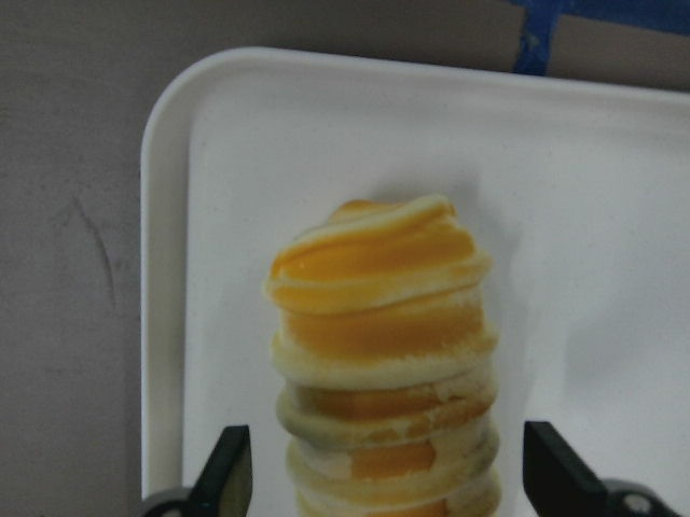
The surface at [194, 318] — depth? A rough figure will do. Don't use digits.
seventeen centimetres

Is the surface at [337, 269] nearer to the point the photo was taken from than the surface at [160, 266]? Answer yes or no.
yes

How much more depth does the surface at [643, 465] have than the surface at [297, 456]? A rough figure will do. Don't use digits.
three centimetres

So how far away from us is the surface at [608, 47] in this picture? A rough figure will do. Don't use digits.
fifteen centimetres

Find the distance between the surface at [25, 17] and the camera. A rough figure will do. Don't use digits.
fifteen centimetres

